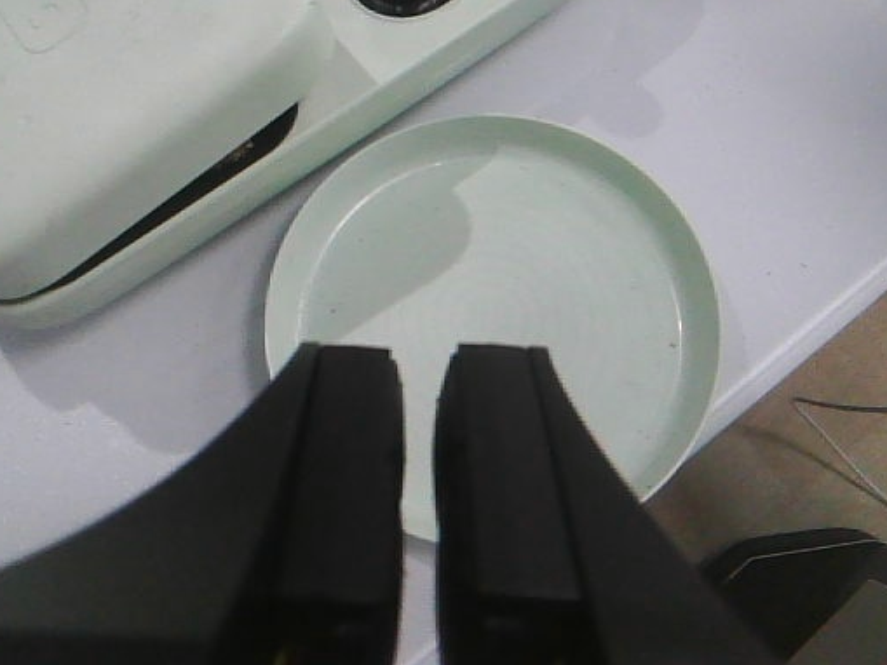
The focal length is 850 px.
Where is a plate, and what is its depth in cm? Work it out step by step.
Location: (494, 230)
Edge pixels: (269, 362), (709, 277)
Size in pixels = √((709 - 269)² + (362 - 277)²) = 448 px
Physical size ≈ 18.4 cm
Depth = focal length × physical size / size in pixels = 850 × 18.4 / 448 = 34.9 cm
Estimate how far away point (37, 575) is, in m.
0.064
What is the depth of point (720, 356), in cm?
34.0
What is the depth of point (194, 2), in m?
0.303
